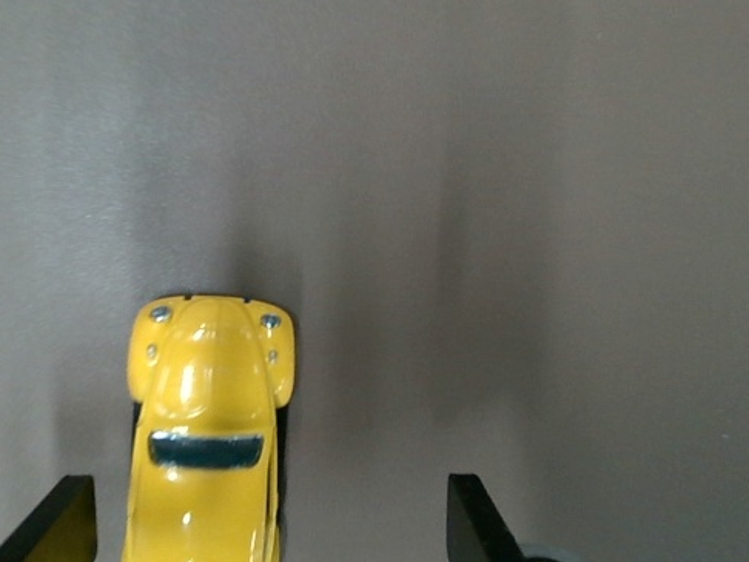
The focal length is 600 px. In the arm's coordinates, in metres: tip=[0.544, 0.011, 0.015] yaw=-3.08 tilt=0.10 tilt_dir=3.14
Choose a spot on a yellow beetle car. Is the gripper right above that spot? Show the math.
Yellow beetle car: at (210, 359)
Going straight down, the gripper lands at: (272, 487)
Offset right in the image ≈ -0.016 m
Offset up in the image ≈ 0.036 m
Image right, in the arm's axes = (cos(yaw), sin(yaw)) = (cos(-3.08), sin(-3.08)) = (-0.998, -0.062)
Image up, in the arm's axes = (-sin(yaw), cos(yaw)) = (0.062, -0.998)
Move = offset right × image right + offset up × image up = -0.016 × (-0.998, -0.062) + 0.036 × (0.062, -0.998) = (0.018, -0.035) m
Target = tip + move = (0.544, 0.011) + (0.018, -0.035) = (0.562, -0.024) m
Distance to move = √(0.018² + (-0.035)²) = 0.039 m
Lined up (within 0.02 m)? 0.039 ≥ 0.02, so no
